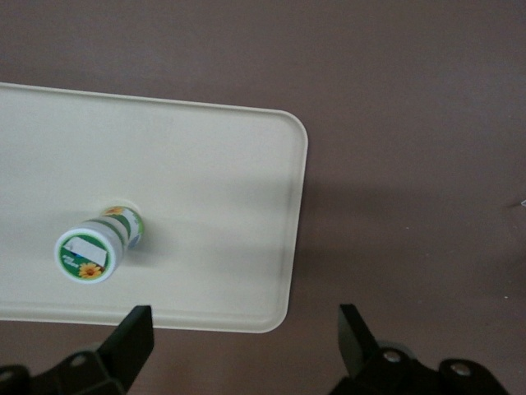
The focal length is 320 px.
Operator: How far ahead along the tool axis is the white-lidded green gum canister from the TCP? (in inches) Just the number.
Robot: 4.9
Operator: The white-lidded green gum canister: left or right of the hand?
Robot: left
